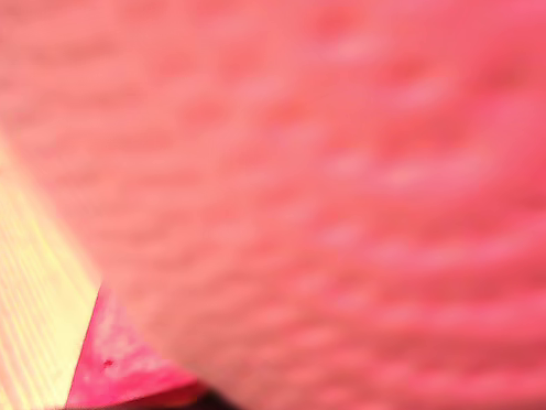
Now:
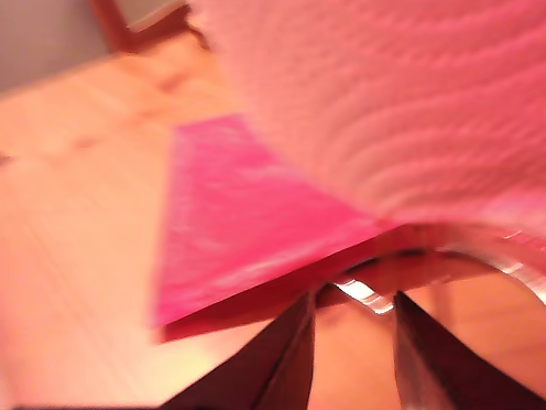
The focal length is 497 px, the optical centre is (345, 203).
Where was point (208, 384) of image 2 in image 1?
on the gripper
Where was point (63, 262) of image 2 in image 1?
[6, 309]
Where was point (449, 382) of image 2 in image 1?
on the gripper
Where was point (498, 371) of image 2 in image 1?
on the gripper
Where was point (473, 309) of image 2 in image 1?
out of view
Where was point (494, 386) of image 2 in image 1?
on the gripper
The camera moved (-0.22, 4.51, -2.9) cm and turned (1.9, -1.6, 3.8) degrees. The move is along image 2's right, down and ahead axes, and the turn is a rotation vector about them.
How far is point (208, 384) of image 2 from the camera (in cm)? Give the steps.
Match in image 1: it moves with the camera, so can't triangulate
Estimated depth ≈ 8.5 cm
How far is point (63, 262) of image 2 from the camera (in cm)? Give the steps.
Match in image 1: (6, 309)
Lens distortion: small
With the camera's turn undone = (6, 309) rotated by (-1.9, 1.6, -3.8) degrees = (31, 346)
Disparity in y = 346 − 262 = 84 px
Pixels from centre = 346 − 203 = 143 px
Depth = (focal length × move down − pixels from centre × move ahead) ÷ disparity = (497 × 4.51 − 143 × (-2.9)) ÷ 84 = (2241.47 − (-414.7)) ÷ 84 = 2656.17 ÷ 84 = 31.6 cm
